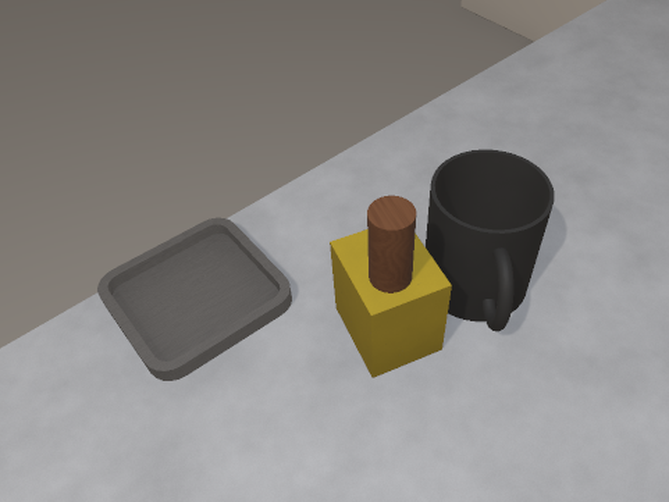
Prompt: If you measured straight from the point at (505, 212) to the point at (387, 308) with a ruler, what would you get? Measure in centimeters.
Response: 15.7

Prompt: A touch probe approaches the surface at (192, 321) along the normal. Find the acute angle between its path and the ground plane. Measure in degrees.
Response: 90

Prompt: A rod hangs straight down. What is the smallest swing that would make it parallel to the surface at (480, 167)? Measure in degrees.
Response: 0

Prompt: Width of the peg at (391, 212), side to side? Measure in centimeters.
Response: 2.9

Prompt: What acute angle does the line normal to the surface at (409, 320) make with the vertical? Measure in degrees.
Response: 90

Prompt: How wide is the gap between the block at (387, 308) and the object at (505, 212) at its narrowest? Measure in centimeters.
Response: 1.4

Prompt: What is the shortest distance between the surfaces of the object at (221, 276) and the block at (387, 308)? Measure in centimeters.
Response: 3.6

